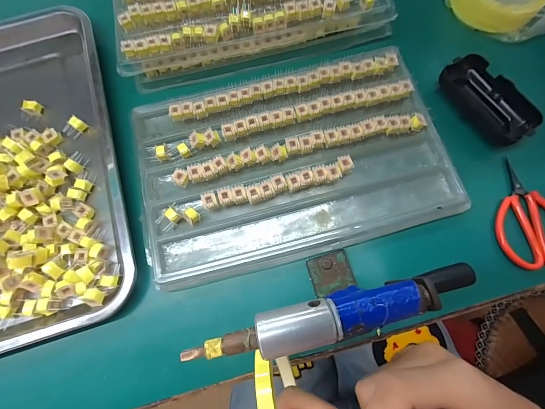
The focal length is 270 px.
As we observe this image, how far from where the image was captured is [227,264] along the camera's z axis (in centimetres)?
27.1

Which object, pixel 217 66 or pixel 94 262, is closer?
pixel 94 262

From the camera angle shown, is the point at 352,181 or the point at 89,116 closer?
the point at 352,181

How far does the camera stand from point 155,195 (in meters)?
0.295

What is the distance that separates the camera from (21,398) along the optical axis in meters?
0.256

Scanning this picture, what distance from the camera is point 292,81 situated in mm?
313

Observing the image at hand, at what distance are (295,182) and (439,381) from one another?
0.187m

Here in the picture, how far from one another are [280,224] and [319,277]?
6.6cm

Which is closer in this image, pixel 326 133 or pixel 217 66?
pixel 326 133

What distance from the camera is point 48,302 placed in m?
0.263

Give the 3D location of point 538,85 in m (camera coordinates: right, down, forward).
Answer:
(0.356, -0.159, 0.368)

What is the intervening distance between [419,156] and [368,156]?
0.056 metres

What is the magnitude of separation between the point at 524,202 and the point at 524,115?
0.097 m

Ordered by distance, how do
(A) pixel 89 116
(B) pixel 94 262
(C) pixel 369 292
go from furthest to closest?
(A) pixel 89 116 > (B) pixel 94 262 > (C) pixel 369 292

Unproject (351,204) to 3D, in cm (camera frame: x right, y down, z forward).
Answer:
(8.4, 0.0, 29.2)

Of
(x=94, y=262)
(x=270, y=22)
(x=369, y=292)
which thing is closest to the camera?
(x=369, y=292)

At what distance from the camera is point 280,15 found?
0.312 metres

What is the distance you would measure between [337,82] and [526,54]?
0.904 feet

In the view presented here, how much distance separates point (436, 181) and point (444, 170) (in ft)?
0.047

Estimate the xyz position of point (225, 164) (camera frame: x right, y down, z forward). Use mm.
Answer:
(-49, -42, 288)

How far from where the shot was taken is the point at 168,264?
27.5 cm

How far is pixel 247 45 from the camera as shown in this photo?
33.7 centimetres

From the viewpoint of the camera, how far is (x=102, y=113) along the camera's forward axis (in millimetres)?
310
